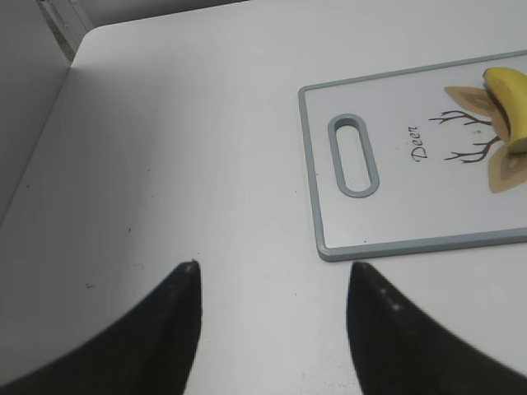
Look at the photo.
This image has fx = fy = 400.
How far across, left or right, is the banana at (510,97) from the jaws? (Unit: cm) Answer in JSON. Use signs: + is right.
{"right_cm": 22.9}
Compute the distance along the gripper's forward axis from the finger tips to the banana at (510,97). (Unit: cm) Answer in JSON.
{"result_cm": 29.4}
